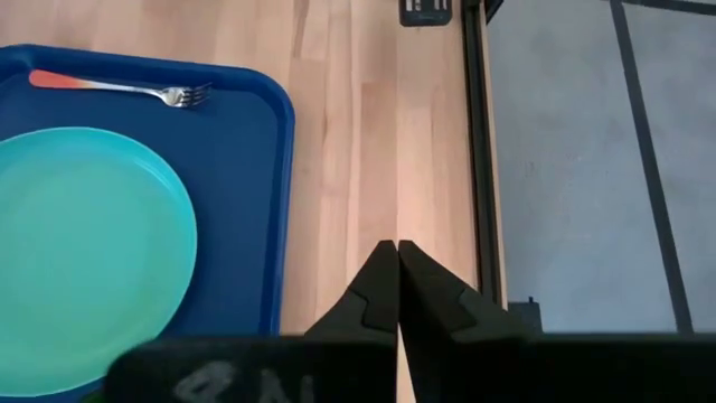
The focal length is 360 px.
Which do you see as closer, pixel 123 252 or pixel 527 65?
pixel 123 252

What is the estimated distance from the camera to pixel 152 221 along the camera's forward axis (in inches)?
15.24

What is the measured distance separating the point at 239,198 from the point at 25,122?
0.248 m

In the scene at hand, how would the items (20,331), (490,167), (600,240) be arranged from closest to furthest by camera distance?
1. (20,331)
2. (490,167)
3. (600,240)

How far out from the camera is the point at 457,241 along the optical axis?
0.448 meters

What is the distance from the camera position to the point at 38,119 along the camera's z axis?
402mm

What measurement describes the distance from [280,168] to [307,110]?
0.090 m

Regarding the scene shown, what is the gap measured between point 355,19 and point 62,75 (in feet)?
1.189

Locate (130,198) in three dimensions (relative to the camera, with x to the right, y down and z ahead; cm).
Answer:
(-24.4, -0.5, 38.9)

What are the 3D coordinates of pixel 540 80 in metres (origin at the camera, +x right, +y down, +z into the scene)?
(0.740, -0.496, 1.456)

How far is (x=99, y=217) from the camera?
1.245 ft

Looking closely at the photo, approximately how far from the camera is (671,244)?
135.7 centimetres

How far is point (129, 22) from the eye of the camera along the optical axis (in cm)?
44.8

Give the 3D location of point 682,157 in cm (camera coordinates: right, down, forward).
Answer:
(132.5, -18.7, 146.5)

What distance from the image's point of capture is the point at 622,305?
1266mm

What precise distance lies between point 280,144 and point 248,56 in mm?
131

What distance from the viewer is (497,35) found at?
147.7cm

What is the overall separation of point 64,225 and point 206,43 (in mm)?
266

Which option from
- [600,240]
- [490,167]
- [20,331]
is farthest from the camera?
[600,240]

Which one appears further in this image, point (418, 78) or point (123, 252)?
point (418, 78)

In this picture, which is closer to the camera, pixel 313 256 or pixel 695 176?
pixel 313 256

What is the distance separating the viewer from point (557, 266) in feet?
4.154

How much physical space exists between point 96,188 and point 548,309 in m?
1.304
